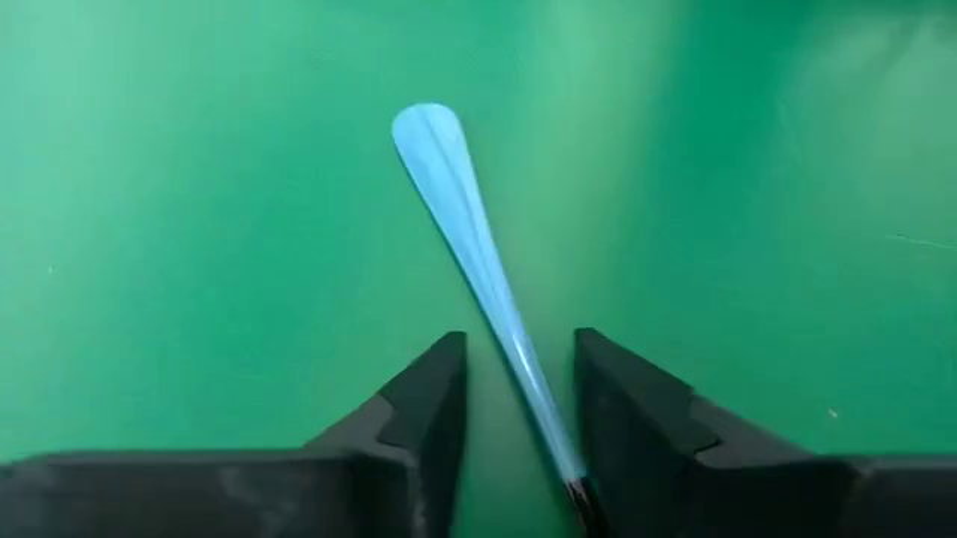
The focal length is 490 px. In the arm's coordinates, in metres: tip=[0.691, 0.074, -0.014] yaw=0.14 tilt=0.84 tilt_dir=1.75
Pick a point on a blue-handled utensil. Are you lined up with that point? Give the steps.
Blue-handled utensil: pixel (465, 224)
Going straight down, the gripper lands at: (527, 357)
Offset right in the picture: about -0.013 m
Offset up in the picture: about 0.027 m
Picture right, in the arm's axes = (cos(yaw), sin(yaw)) = (cos(0.14), sin(0.14)) = (0.990, 0.140)
Picture up, in the arm's axes = (-sin(yaw), cos(yaw)) = (-0.140, 0.990)
Move = offset right * picture right + offset up * picture up = -0.013 * (0.990, 0.140) + 0.027 * (-0.140, 0.990) = (-0.017, 0.025) m
New position = tip + move = (0.691, 0.074) + (-0.017, 0.025) = (0.674, 0.099) m
Distance to move = sqrt((-0.017)^2 + 0.025^2) = 0.030 m
Lined up (within 0.02 m)? 0.030 >= 0.02, so no
